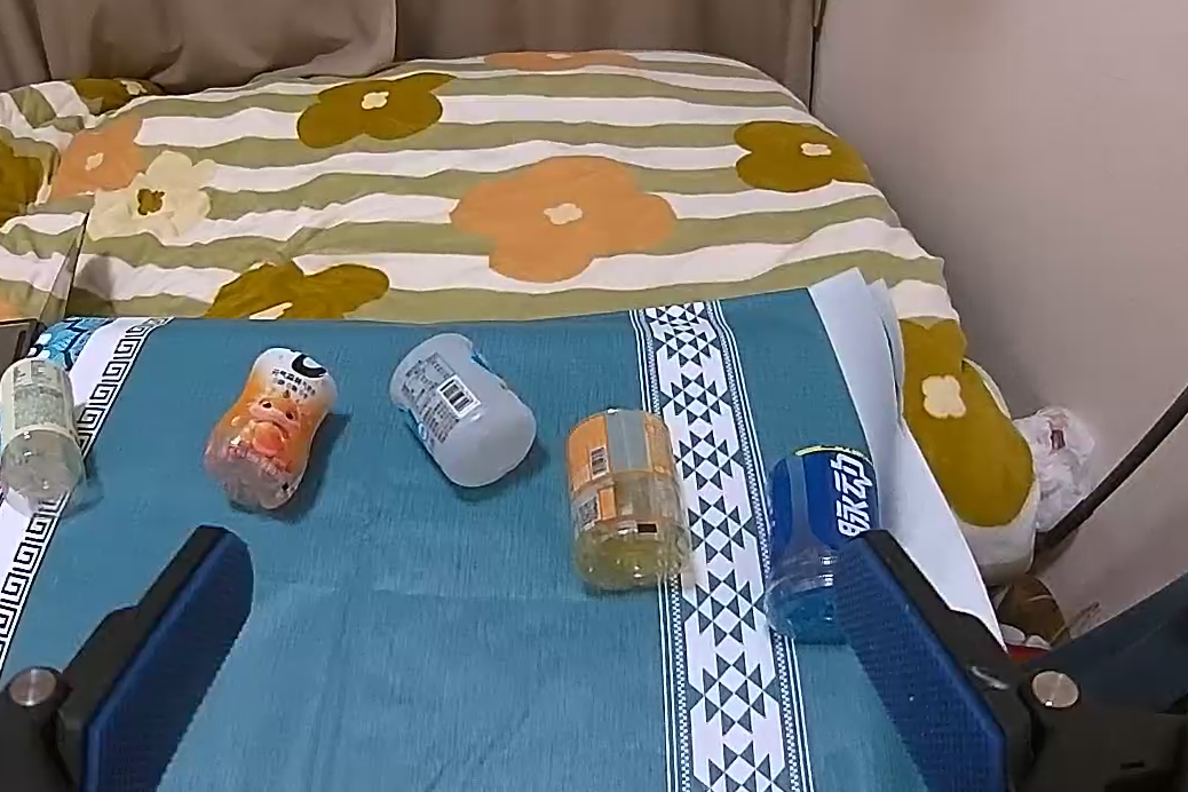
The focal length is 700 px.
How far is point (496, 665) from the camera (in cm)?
33.1
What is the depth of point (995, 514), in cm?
53.9
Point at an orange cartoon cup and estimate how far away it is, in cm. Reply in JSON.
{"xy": [268, 429], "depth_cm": 38.0}
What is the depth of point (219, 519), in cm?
39.8
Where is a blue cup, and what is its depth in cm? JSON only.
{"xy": [818, 546], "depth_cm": 30.7}
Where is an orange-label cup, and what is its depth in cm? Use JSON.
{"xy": [625, 497], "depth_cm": 33.6}
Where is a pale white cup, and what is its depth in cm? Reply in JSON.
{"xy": [461, 408], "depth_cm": 38.3}
